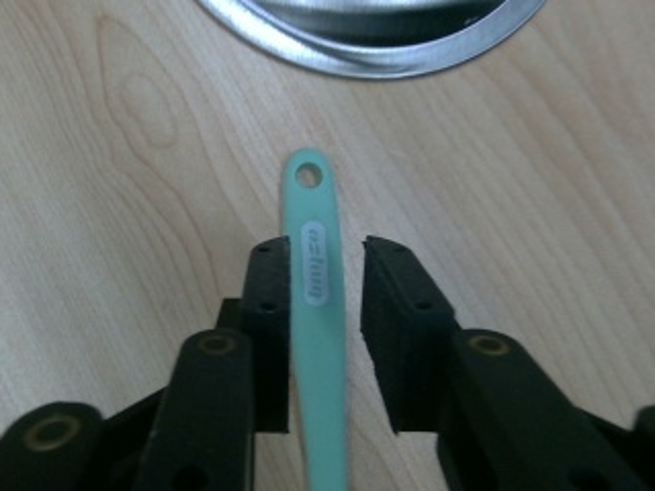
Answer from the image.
- Give the pixel coordinates of the table. Not visible? Then just say "NOT_FOUND".
= (11, 205)
- Where in the image do you see the teal handle, and how far from the camera (in cm)? Not visible? Then just say "NOT_FOUND".
= (314, 297), 13.4 cm
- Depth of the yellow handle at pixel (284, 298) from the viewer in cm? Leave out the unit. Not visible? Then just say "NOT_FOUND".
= NOT_FOUND
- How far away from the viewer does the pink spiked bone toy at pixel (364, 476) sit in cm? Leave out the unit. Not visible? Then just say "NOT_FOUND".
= NOT_FOUND
